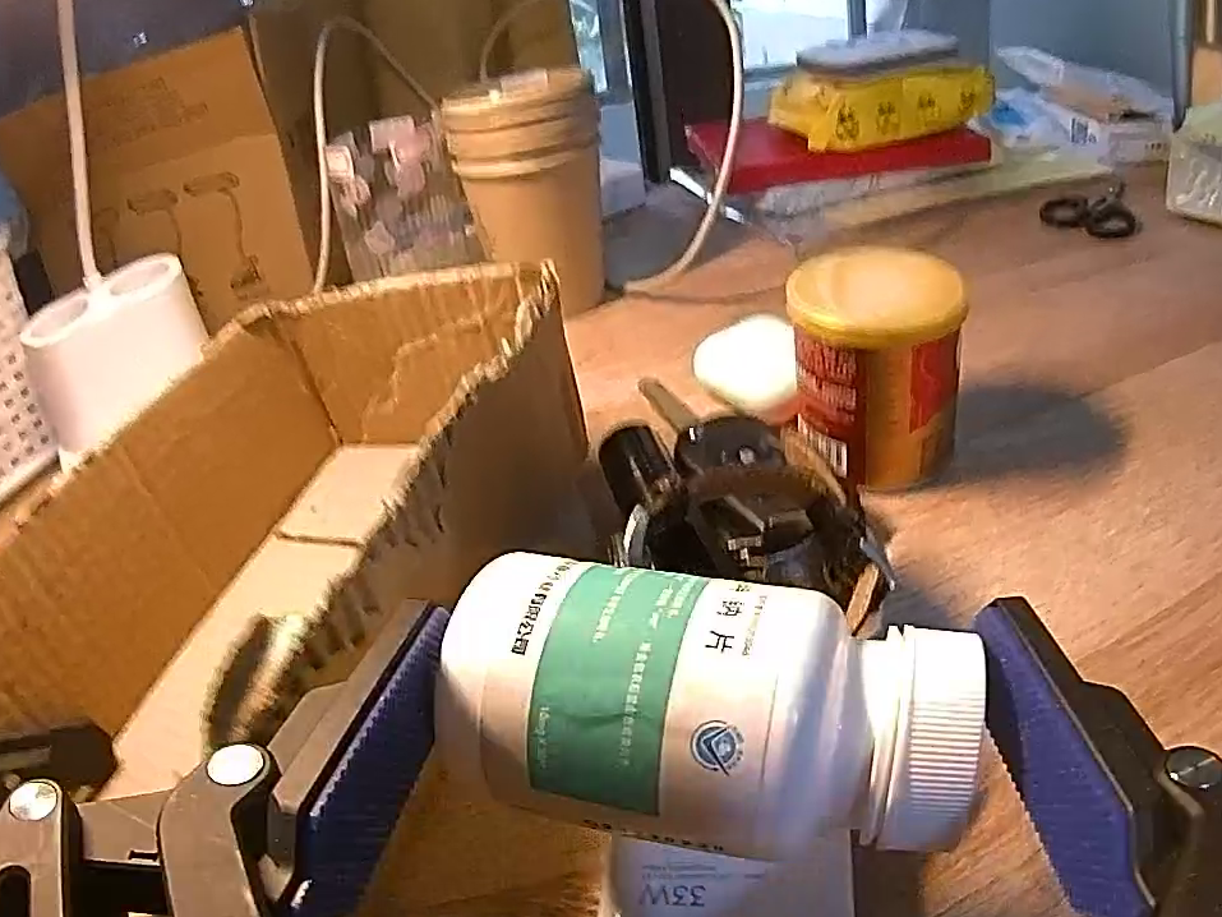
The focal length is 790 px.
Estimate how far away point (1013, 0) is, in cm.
206.5
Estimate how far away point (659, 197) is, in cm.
52.3
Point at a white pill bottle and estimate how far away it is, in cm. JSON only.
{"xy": [720, 717], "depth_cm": 9.2}
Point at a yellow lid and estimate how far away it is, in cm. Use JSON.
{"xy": [854, 296], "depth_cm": 23.2}
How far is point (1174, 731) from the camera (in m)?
0.157
